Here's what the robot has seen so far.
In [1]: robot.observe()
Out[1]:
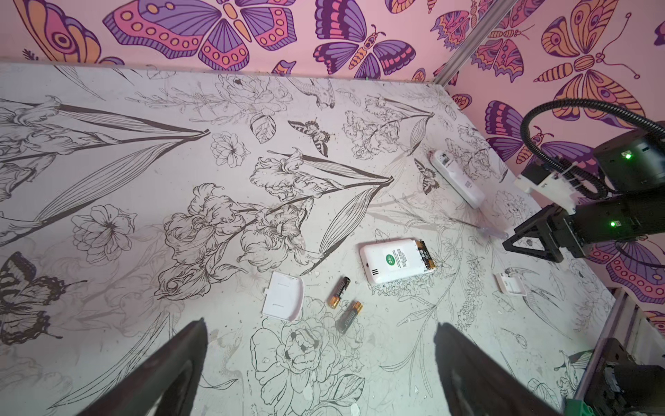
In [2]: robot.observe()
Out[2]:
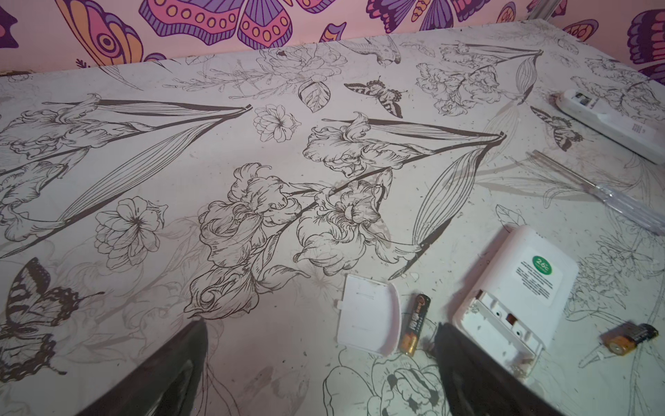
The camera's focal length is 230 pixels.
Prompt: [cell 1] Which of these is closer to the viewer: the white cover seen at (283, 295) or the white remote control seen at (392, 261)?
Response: white cover

